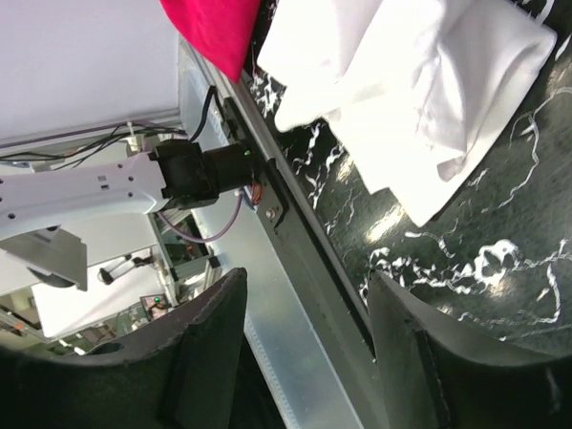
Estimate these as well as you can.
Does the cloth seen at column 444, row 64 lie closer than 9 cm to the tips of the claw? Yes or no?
No
